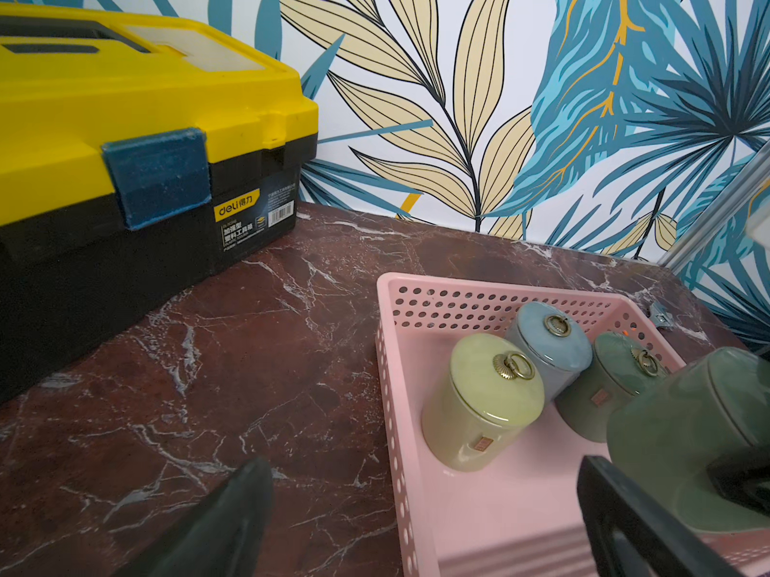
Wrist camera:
### The distance from the gripper fingertips to the olive-green tea canister near <487, 401> is what?
1. 79 mm 2. 149 mm 3. 284 mm 4. 41 mm
2

### If the hand keeps moving straight where it points, how far until the fingertips are level with the pink basket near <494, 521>?
1. 532 mm 2. 93 mm 3. 297 mm 4. 166 mm
2

### Please give the horizontal and the vertical move that line up the jaws with the pink basket.
1. 57 mm left; 193 mm down 2. 57 mm right; 193 mm down 3. 57 mm left; 193 mm up 4. 57 mm right; 193 mm up
2

### Measure the gap from the fingertips to the blue canister near <545, 333>.
1. 73 mm 2. 132 mm 3. 237 mm 4. 41 mm
3

